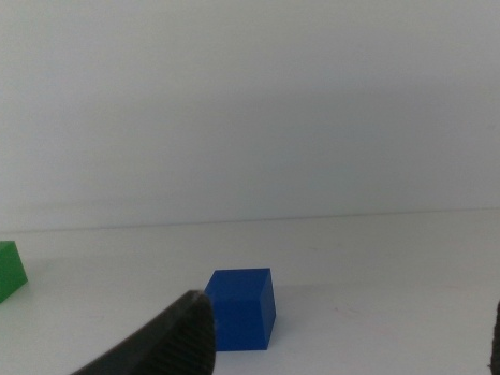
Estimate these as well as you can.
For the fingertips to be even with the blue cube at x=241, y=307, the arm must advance 9.3 inches.
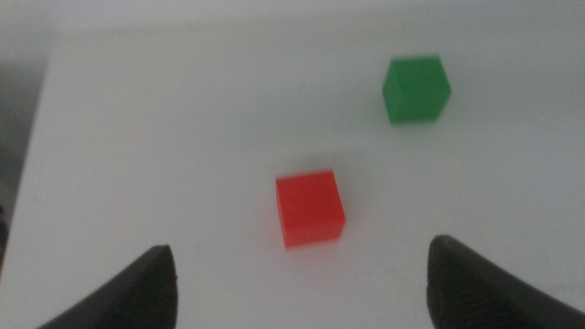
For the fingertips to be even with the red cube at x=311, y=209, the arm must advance 7.7 inches.
